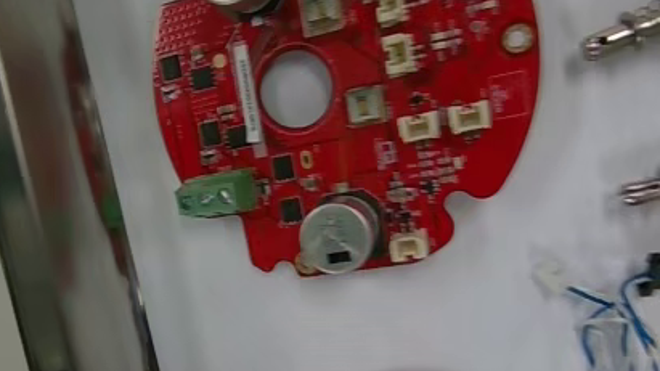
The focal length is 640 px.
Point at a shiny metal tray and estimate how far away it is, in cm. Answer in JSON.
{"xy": [2, 169], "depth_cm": 14.0}
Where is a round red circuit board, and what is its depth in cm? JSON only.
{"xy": [341, 63], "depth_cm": 14.5}
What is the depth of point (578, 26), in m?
0.145
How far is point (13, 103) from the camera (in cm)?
13.9
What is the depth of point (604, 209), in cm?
15.2
